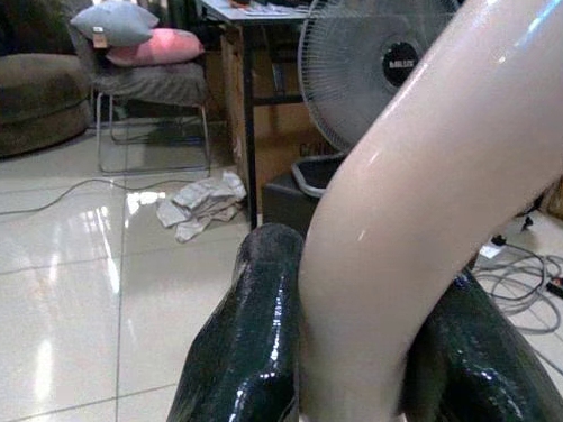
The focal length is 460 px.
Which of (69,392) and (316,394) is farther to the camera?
(69,392)

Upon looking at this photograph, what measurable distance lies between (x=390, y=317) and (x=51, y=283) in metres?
1.35

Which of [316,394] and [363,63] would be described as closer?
[316,394]

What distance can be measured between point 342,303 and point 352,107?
964 millimetres

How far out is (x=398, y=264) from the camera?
2.34 inches

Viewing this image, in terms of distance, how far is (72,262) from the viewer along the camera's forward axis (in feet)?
4.33

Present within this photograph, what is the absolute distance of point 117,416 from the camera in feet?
3.01

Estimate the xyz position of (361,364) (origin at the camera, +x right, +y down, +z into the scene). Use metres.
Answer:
(0.012, 0.023, 0.068)

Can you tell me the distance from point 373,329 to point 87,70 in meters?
1.73

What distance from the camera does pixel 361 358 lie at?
0.07 m

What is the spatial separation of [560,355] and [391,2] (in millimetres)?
876

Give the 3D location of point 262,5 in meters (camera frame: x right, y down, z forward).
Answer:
(-0.049, -0.545, 1.218)

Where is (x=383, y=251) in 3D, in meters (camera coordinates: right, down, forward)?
(0.014, 0.006, 0.060)

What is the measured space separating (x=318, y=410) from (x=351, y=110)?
95.7 centimetres

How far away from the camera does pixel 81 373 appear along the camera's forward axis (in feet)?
3.29

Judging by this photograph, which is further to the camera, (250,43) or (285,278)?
(250,43)

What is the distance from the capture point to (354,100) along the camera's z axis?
0.98 metres

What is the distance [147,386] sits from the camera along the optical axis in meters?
0.97

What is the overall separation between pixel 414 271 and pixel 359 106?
971mm

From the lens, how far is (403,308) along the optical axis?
62mm

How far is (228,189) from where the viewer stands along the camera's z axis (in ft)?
4.83
